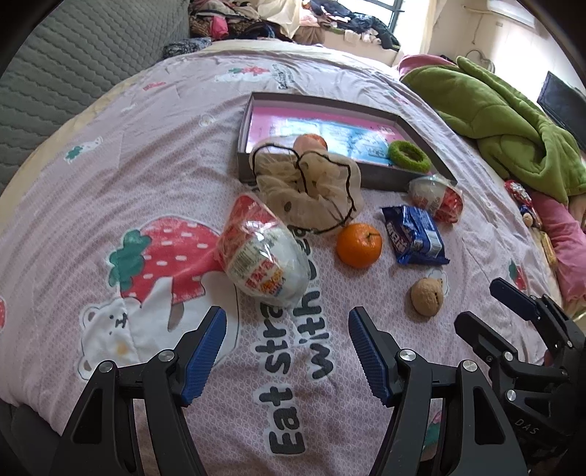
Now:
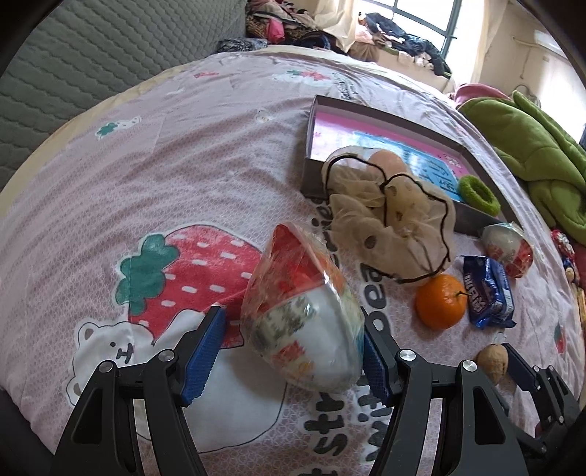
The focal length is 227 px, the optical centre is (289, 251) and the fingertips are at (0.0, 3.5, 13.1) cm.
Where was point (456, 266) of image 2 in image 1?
[377, 217]
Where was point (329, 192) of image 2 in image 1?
[257, 175]
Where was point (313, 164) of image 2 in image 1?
[243, 156]
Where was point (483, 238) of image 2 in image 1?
[409, 192]
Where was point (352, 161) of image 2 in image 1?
[271, 148]
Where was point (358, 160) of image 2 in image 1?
[276, 147]
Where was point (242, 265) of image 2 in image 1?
[197, 239]
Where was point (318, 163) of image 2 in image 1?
[246, 154]
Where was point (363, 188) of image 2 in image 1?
[282, 167]
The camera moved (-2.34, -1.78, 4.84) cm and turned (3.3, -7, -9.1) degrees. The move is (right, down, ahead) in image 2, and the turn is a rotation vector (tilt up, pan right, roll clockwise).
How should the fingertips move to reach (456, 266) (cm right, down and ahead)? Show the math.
In image 1: (377, 217)
Lens distortion: too large to triangulate
Depth ≈ 15.3 cm
Right of the camera ≈ 14.1 cm
Down from the camera ≈ 1.3 cm
From the fingertips = (right, down, depth) − fingertips = (14.1, 1.3, 15.3) − (0.0, 3.5, 13.1) = (14.1, -2.2, 2.2) cm
Would the fingertips close on that exact spot? no
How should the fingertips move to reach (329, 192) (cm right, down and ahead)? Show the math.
In image 1: (257, 175)
Lens distortion: too large to triangulate
Depth ≈ 15.8 cm
Right of the camera ≈ 2.9 cm
Down from the camera ≈ -4.3 cm
From the fingertips = (right, down, depth) − fingertips = (2.9, -4.3, 15.8) − (0.0, 3.5, 13.1) = (2.9, -7.8, 2.7) cm
Would the fingertips close on that exact spot? no
